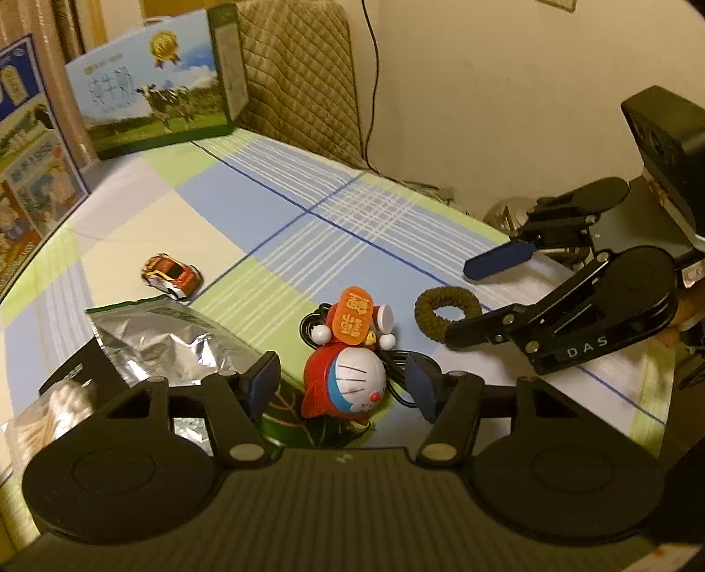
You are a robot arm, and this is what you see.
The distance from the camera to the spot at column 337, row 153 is 86.2 cm.
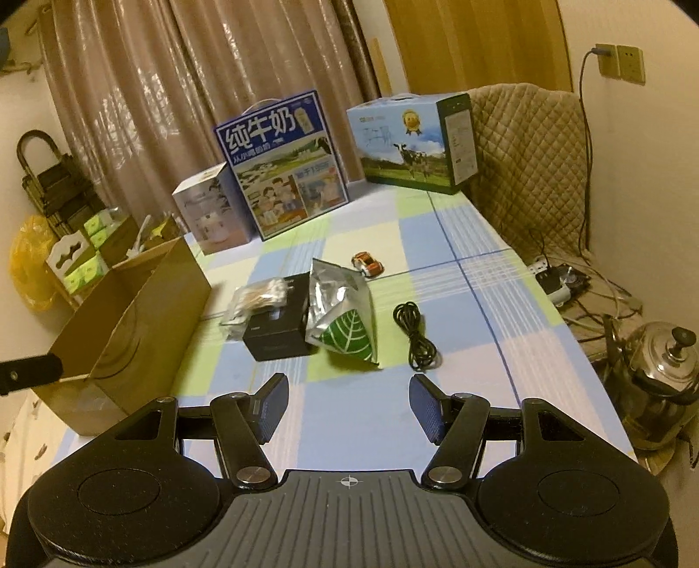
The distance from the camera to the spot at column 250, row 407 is 9.3 cm.
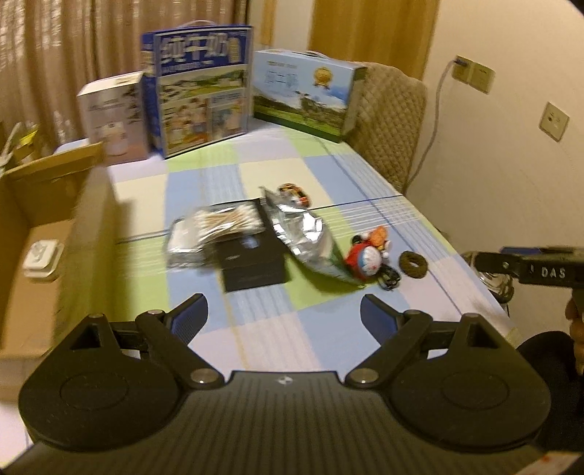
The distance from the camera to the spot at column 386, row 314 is 10.5 cm.
